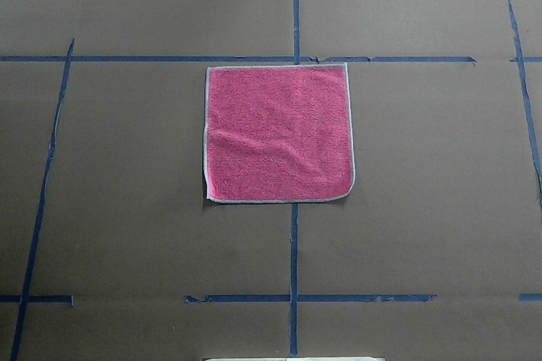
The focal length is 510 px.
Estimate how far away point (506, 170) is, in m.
0.829
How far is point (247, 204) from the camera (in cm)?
80.2
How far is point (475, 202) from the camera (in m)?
0.812
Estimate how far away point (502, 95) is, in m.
0.877
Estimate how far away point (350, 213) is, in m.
0.801
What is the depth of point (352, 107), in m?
0.867
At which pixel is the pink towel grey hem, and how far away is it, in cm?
(273, 134), 84.6 cm
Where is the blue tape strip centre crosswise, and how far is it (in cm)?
(48, 59), 89.5 cm
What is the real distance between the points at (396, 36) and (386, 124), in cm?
17.1
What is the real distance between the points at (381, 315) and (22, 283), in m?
0.541
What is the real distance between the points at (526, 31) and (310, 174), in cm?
47.9
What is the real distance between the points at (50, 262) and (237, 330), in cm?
30.5
